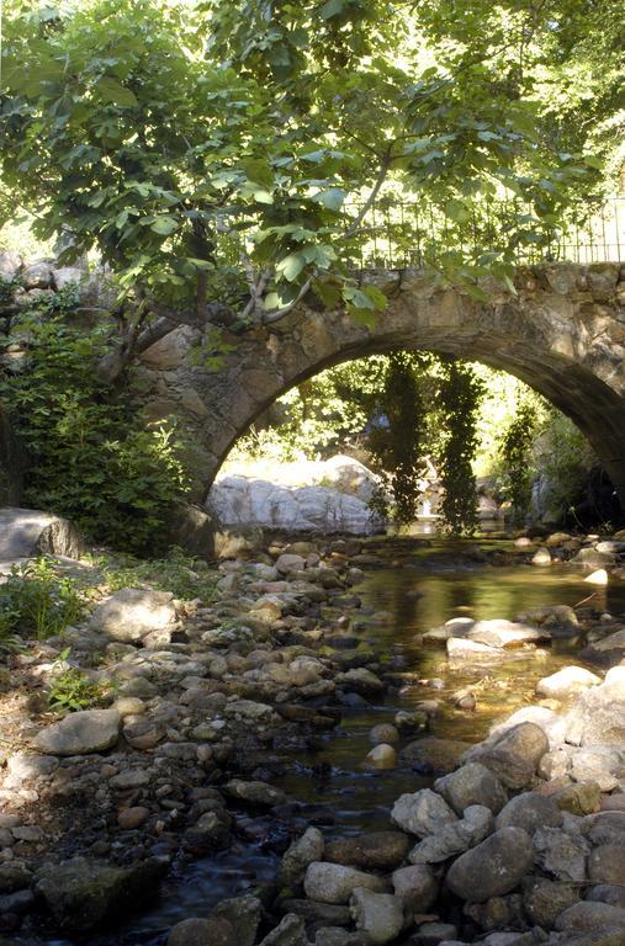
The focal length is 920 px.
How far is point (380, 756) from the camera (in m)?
3.465
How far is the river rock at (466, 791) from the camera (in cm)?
286.7
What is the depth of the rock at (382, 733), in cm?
371.9
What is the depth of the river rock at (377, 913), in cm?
232.6
